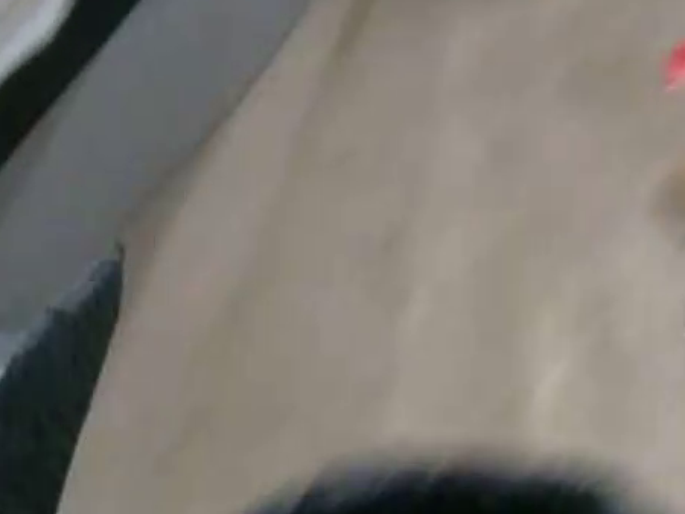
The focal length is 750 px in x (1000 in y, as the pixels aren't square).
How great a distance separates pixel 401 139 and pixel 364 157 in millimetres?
62

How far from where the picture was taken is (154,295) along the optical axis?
0.845m

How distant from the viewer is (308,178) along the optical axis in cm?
99.3

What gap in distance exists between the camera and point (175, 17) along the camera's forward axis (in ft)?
3.122

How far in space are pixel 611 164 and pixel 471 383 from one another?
38.7 cm

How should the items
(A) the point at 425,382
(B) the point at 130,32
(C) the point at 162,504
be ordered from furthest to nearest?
(B) the point at 130,32 → (A) the point at 425,382 → (C) the point at 162,504

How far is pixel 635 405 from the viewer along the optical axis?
2.363 feet

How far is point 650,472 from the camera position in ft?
2.195

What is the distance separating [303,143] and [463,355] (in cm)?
38.5

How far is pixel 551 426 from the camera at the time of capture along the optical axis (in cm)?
70.7

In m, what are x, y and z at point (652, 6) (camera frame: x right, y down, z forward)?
(0.545, -0.329, 1.303)

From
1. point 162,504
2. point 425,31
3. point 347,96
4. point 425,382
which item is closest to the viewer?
point 162,504

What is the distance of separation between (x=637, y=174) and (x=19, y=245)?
0.754m

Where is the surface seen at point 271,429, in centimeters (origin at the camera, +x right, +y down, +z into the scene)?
(-6.7, 12.5, 71.4)

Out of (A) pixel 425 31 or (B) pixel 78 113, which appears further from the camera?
(A) pixel 425 31

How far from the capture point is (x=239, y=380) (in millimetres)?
756

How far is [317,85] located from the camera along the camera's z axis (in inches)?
45.40

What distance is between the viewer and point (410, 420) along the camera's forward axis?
2.357 feet

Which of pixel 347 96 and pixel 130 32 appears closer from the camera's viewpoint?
pixel 130 32

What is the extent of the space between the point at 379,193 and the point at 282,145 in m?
0.166

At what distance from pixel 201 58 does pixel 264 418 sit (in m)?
0.454

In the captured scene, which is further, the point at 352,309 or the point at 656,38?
the point at 656,38

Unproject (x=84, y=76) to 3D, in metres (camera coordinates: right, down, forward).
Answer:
(-0.279, -0.147, 0.813)
